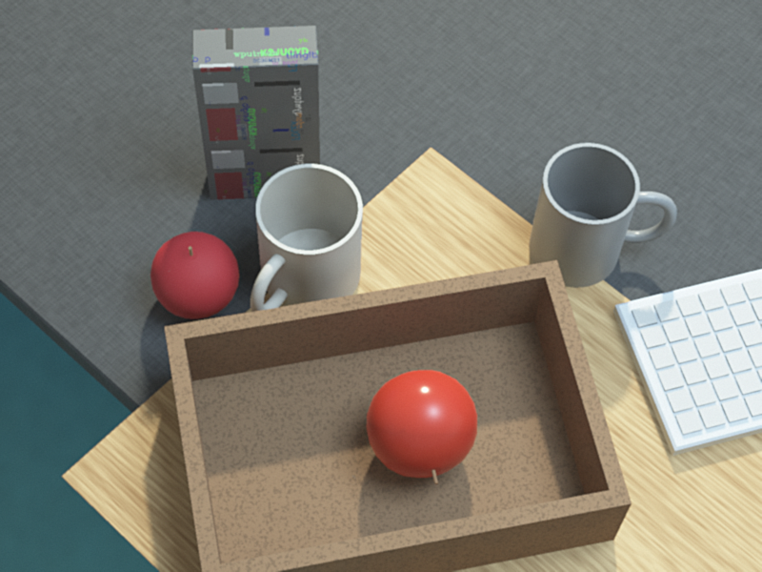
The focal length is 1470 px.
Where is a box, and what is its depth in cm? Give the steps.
Position in the image: (255, 104)
Endpoints: (199, 115), (318, 110)
Span in pixels = sqrt((318 - 199)^2 + (115 - 110)^2) = 119 px
True span: about 9.1 cm
Distance from the camera = focal length * true span / span in pixels = 1470 * 9.1 / 119 = 112.4 cm
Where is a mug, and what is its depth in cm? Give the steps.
Position in the image: (308, 223)
Endpoints: (258, 236), (361, 240)
Span in pixels = sqrt((361 - 258)^2 + (240 - 236)^2) = 103 px
True span: about 7.8 cm
Distance from the camera = focal length * true span / span in pixels = 1470 * 7.8 / 103 = 111.3 cm
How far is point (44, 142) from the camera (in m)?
1.256
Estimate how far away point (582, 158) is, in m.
1.162
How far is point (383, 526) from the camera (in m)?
1.090
